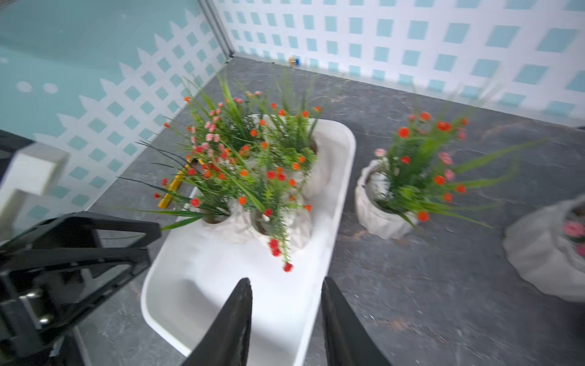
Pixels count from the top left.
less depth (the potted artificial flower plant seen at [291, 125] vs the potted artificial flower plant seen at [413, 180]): The potted artificial flower plant seen at [413, 180]
